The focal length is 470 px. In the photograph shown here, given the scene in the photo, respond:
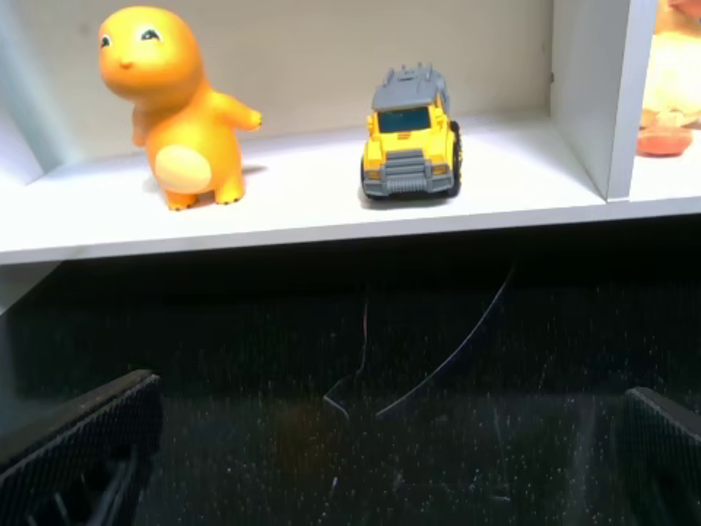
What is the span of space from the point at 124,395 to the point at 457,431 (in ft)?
0.706

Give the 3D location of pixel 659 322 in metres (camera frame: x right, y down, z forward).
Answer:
(0.206, 0.039, 0.306)

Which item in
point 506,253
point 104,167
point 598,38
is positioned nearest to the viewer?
point 598,38

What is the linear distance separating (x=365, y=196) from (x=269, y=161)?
0.134 metres

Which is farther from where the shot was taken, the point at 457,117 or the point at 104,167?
the point at 104,167

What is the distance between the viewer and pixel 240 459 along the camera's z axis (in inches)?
10.82

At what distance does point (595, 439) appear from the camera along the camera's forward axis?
0.245 m

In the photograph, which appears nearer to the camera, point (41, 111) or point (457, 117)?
point (457, 117)

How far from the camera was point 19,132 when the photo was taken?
49.5 centimetres

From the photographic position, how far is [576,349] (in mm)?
299

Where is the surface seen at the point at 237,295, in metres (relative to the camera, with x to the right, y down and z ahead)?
(-0.099, 0.029, 0.421)

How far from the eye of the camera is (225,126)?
1.129 ft

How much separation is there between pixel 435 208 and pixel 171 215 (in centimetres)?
20.0

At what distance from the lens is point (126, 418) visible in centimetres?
8.9

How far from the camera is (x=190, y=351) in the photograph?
1.214 feet

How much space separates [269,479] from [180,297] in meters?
0.225

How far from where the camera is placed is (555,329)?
318 mm

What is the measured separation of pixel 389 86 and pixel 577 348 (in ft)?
0.683

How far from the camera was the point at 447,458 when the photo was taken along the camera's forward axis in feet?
0.825

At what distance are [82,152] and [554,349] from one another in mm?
526

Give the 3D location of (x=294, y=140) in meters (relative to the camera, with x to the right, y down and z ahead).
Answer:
(-0.054, -0.119, 0.466)

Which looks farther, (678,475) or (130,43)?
(130,43)

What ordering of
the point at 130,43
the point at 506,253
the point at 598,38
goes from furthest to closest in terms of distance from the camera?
1. the point at 506,253
2. the point at 130,43
3. the point at 598,38
